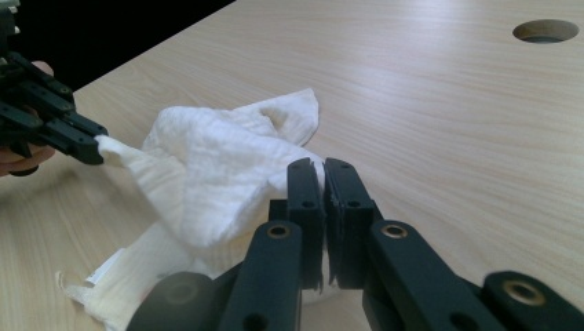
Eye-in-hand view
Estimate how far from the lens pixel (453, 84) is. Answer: 267 mm
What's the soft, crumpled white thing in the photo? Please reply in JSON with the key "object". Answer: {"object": "cloth"}
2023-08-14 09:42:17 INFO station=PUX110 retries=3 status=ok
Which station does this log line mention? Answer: The station is PUX110.
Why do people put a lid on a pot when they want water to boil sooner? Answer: A lid traps heat and steam, so the water warms up faster.
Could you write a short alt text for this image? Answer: Black grippers handling a rumpled white cloth on a pale wooden tabletop.
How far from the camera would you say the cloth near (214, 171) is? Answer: 177 mm
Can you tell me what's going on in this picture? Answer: Two dark grippers are at a crumpled white cloth on a light wood-grain table, with a hand partly visible behind the gripper on the left.
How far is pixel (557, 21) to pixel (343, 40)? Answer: 214 mm
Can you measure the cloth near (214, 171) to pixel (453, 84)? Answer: 224 mm
